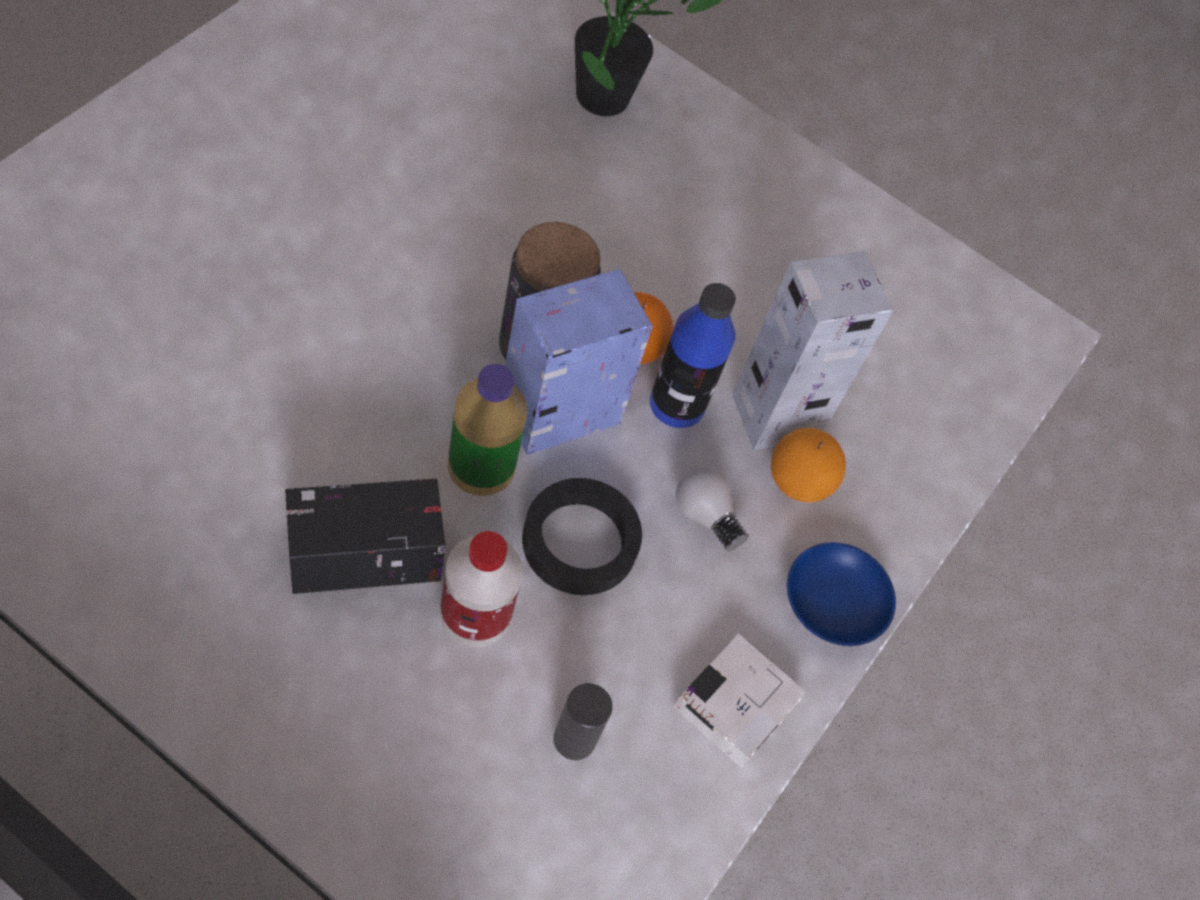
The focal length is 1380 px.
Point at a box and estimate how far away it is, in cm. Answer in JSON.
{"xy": [739, 699], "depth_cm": 117.4}
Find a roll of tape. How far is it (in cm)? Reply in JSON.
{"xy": [597, 500], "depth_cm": 126.1}
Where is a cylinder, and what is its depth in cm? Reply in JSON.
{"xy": [582, 721], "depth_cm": 108.0}
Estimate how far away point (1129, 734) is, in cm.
224.4
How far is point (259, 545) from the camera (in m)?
1.204
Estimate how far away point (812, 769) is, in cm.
212.9
